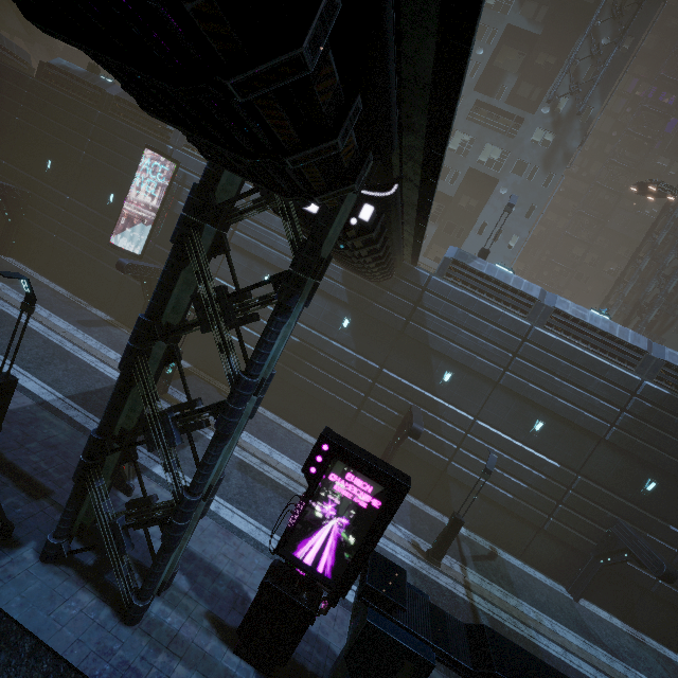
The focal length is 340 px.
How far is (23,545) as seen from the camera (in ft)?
27.5

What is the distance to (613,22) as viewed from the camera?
93.4 feet

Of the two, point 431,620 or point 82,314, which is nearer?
point 431,620

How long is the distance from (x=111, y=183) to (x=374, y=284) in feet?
62.1

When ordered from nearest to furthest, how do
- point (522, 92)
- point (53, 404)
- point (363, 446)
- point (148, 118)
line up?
point (53, 404), point (363, 446), point (148, 118), point (522, 92)

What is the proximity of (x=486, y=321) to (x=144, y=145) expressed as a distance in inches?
938

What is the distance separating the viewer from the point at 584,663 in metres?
14.0

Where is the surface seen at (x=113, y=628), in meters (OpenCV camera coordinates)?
(-5.13, 6.60, 7.73)

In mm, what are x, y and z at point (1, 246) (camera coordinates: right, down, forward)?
(-23639, -6494, 23750)

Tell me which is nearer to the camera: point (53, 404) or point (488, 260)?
point (53, 404)

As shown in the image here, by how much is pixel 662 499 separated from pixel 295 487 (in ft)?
63.0

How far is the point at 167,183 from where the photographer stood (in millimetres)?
21641

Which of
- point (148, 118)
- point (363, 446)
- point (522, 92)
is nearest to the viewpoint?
point (363, 446)

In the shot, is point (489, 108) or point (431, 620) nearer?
point (431, 620)

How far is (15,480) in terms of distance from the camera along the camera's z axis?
9.77m

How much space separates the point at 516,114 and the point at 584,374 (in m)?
25.4

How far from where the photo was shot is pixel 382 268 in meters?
14.7

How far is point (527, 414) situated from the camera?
61.5ft

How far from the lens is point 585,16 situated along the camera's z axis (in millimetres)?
29344

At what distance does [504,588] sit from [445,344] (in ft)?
39.7

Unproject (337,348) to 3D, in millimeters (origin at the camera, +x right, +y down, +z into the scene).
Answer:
(-95, 539, 20297)

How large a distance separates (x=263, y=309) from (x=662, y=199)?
60486mm

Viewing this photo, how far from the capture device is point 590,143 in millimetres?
50938
